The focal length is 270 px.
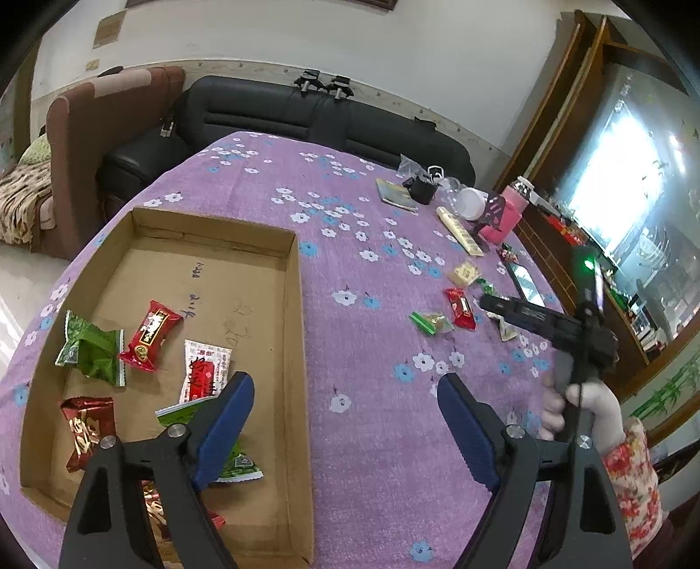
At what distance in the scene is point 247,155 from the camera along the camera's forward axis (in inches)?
18.34

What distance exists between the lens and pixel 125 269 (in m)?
0.204

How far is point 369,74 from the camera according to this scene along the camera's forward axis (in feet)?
3.815

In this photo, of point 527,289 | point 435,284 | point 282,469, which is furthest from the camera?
point 527,289

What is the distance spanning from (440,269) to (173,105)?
66.24 inches

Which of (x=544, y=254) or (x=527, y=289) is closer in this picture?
(x=527, y=289)

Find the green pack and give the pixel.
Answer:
(92, 348)

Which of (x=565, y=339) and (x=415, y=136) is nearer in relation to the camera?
(x=565, y=339)

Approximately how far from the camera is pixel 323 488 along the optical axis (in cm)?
15.4

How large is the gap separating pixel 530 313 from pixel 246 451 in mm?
261

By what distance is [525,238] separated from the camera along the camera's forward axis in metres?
1.167

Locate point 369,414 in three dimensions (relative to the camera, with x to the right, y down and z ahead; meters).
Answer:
(0.020, 0.093, 0.208)

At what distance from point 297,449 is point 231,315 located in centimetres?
12.9

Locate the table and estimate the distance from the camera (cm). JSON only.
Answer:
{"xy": [372, 394], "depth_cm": 22.2}

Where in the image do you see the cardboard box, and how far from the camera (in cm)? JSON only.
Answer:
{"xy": [298, 307], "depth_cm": 21.6}

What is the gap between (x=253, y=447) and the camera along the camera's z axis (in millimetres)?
157

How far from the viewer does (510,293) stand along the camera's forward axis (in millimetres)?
438

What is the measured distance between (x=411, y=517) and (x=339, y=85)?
165.4 cm

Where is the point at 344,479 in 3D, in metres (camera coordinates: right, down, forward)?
(-0.001, 0.127, 0.164)

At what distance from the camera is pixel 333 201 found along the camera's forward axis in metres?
0.435
